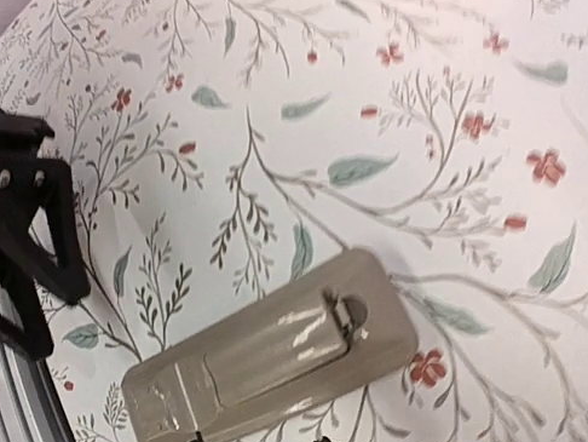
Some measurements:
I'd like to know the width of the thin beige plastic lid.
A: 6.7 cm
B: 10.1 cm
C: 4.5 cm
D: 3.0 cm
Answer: C
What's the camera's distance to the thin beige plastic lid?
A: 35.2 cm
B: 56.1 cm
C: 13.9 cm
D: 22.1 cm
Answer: C
